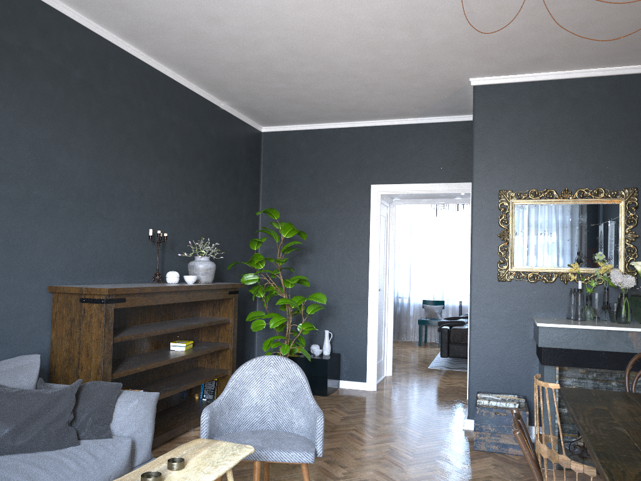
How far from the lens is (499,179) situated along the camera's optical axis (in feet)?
15.5

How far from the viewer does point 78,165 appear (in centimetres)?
378

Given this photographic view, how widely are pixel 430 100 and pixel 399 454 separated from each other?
10.9ft

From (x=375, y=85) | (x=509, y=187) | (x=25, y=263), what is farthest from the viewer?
(x=375, y=85)

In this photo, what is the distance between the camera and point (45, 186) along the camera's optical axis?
3509 millimetres

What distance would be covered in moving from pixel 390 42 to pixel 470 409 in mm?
3042

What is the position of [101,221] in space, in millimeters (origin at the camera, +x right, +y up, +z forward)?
(-1579, 202, 4007)

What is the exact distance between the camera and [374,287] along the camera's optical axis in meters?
6.14

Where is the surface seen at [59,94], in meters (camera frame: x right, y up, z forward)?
(-1.70, 1.00, 3.61)

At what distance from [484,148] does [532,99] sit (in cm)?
54

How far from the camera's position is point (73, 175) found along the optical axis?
3.74m

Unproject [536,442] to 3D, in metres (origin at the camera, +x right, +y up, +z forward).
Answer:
(0.99, -0.88, 2.54)

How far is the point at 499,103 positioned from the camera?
4751 mm

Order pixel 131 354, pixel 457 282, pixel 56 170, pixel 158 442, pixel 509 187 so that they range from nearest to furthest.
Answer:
1. pixel 56 170
2. pixel 158 442
3. pixel 131 354
4. pixel 509 187
5. pixel 457 282

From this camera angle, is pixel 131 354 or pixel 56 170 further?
pixel 131 354

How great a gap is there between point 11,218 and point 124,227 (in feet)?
3.41

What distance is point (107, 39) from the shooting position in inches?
159

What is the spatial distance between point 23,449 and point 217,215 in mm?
3355

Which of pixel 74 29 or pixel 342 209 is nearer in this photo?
pixel 74 29

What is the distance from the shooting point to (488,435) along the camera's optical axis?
410 centimetres

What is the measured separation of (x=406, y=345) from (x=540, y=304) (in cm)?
550

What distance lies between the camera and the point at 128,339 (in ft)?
12.1

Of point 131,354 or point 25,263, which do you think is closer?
point 25,263
